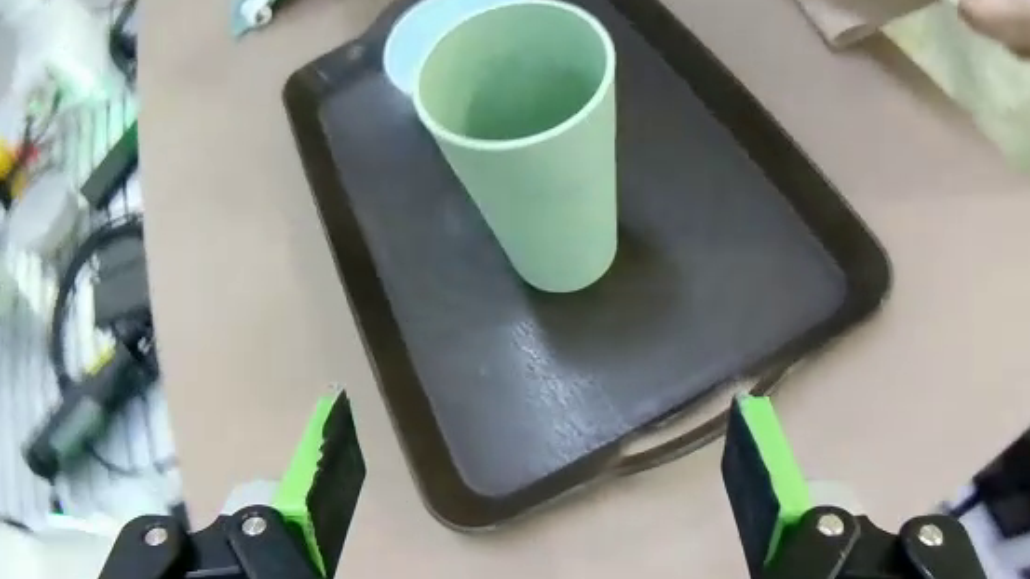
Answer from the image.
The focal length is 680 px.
| the dark tray camera range (cm) | 38.5 |
| the dark tray est. width (cm) | 28.7 |
